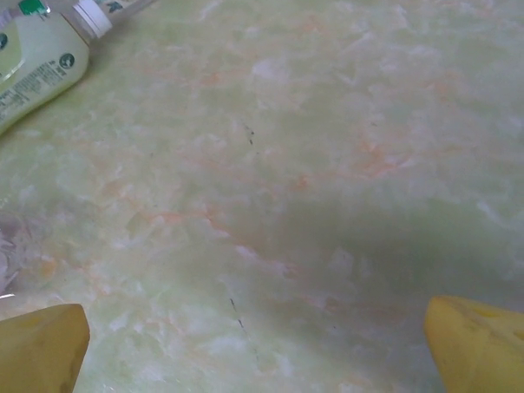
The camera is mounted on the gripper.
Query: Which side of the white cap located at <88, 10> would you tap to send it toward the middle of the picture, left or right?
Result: left
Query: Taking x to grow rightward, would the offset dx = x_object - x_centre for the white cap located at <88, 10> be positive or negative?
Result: negative
